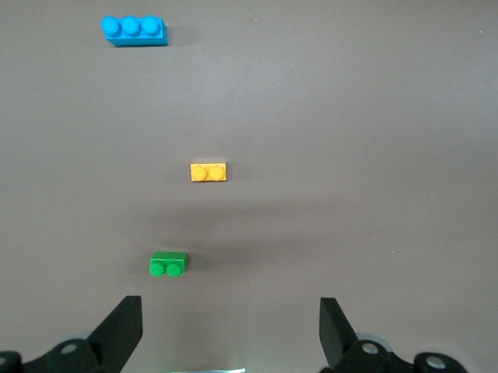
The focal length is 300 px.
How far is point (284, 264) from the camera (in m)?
0.627
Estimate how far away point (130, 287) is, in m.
0.619
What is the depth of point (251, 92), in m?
0.562
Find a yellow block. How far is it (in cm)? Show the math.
Position in the image: (201, 171)
Opposite edges: (191, 172), (225, 172)
Size in the image = 225 - 191 = 34 px
Real size ≈ 6.1 cm
Distance from the camera = focal length * real size / size in the image = 300 * 6.1 / 34 = 53.8 cm
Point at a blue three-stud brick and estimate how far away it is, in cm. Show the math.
Position in the image: (128, 31)
Opposite edges: (103, 31), (166, 31)
Size in the image = 166 - 103 = 63 px
Real size ≈ 10.0 cm
Distance from the camera = focal length * real size / size in the image = 300 * 10.0 / 63 = 47.6 cm
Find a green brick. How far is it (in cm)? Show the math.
Position in the image: (168, 263)
Opposite edges: (150, 263), (186, 265)
Size in the image = sqrt((186 - 150)^2 + (265 - 263)^2) = 36 px
Real size ≈ 6.6 cm
Distance from the camera = focal length * real size / size in the image = 300 * 6.6 / 36 = 55.0 cm
